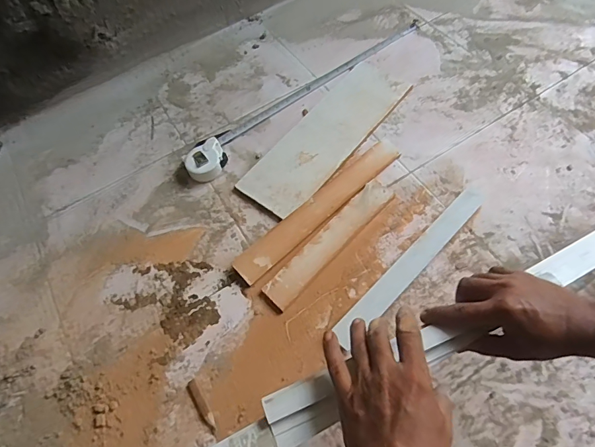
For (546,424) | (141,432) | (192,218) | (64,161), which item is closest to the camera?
(546,424)

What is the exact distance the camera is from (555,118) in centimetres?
75.2

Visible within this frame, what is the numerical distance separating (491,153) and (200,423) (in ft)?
2.087

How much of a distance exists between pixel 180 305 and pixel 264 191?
0.752 ft

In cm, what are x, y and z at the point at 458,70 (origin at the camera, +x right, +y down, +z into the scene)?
(33.4, -31.7, 82.8)

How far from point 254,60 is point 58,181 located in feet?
1.528

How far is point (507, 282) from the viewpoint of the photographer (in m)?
0.408

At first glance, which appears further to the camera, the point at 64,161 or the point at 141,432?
the point at 64,161

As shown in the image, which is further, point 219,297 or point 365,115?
point 365,115

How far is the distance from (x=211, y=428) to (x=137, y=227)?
348 mm

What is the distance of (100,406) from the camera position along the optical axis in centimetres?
58.6

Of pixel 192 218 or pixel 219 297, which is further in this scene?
pixel 192 218

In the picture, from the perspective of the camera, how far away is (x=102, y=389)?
1.954 feet

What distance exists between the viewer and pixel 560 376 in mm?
534

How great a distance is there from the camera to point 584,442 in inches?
19.60

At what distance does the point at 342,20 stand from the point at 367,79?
0.224 meters

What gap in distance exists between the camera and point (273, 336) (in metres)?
0.603

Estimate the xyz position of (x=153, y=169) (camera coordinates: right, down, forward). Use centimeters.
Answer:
(-26.8, -10.2, 78.1)

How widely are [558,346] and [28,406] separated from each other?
2.190 feet

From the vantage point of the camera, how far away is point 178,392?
1.912 ft

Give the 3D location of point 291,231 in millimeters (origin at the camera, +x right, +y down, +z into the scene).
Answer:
(-8, 12, 671)

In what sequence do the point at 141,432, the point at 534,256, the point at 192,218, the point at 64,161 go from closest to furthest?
1. the point at 141,432
2. the point at 534,256
3. the point at 192,218
4. the point at 64,161

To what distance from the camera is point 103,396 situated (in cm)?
59.1
